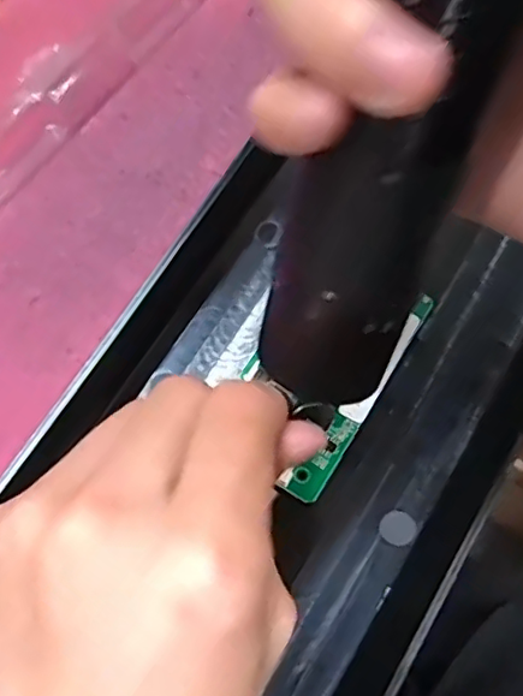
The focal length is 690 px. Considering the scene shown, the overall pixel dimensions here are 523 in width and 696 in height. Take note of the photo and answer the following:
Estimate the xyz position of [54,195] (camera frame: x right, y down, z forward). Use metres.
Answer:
(-0.093, -0.068, 0.307)

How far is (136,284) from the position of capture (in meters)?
0.290

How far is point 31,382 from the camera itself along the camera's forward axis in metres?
0.271

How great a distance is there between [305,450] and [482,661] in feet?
0.938

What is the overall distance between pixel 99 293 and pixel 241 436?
0.158m

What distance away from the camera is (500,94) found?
0.450 feet

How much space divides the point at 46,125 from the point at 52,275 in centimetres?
7.9

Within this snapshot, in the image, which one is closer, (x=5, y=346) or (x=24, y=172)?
(x=5, y=346)

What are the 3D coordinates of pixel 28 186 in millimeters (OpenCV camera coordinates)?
(-105, -72, 308)

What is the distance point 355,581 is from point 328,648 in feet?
0.079

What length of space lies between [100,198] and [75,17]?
105 mm

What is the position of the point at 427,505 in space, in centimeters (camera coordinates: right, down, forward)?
(5.9, 5.8, 25.2)

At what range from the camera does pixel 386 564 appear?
242 mm

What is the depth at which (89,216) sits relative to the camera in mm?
302

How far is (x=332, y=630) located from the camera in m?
0.233

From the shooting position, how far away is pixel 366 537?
0.247m

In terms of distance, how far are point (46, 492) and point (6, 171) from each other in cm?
20.7

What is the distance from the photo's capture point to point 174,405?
162mm

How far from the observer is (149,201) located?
0.995 feet
